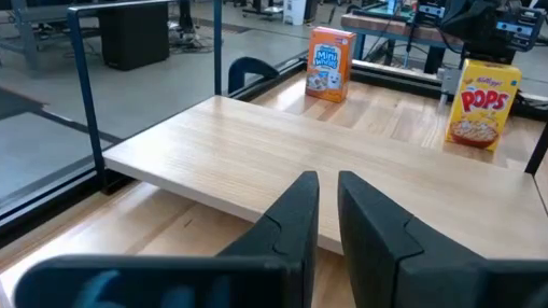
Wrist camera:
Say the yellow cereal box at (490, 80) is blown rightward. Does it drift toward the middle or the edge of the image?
The edge.
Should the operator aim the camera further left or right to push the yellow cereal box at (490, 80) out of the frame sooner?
Left.
